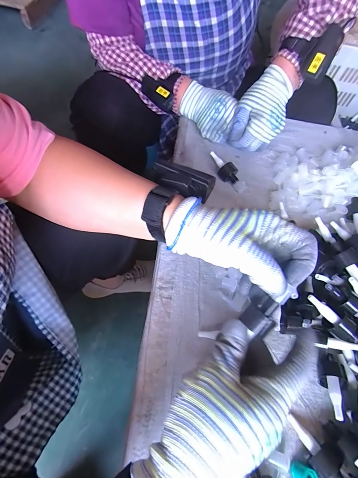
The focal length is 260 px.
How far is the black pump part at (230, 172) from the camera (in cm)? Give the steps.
Opposite edges: (210, 152), (243, 191)
True span ≈ 9.0 cm
Apparent span = √((243 − 210)² + (191 − 152)²) = 51 px
Distance from the camera = focal length × true span / apparent span = 260 × 9.0 / 51 = 45.9 cm
